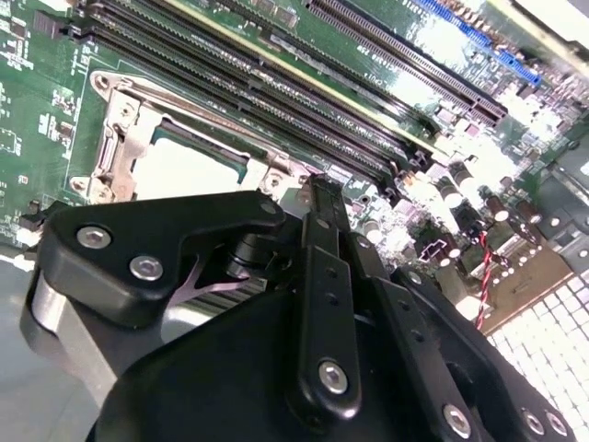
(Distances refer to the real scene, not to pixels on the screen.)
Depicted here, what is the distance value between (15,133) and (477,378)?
0.20 m

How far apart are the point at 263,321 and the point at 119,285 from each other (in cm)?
3.0

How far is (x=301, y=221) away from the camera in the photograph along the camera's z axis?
5.00 inches

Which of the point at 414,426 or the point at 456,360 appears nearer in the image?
the point at 414,426

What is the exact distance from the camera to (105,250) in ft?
0.24

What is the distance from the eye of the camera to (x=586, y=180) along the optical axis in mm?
151

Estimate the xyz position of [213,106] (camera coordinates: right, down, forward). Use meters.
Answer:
(-0.033, -0.046, 0.150)

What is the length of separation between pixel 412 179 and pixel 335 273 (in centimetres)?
7.7

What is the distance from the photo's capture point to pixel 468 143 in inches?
6.33

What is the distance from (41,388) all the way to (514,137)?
0.27 metres

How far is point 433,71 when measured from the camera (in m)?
0.13

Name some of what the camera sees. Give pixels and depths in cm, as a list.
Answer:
- cpu (179, 166): 16.1 cm

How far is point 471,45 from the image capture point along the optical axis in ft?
0.45

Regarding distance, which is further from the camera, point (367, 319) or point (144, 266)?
point (367, 319)

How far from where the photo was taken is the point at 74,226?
73 mm

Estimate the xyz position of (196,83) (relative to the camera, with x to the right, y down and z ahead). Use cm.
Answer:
(-3.8, -5.3, 14.4)

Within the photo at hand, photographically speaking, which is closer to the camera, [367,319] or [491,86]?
[367,319]

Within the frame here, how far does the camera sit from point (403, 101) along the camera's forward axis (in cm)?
14.9
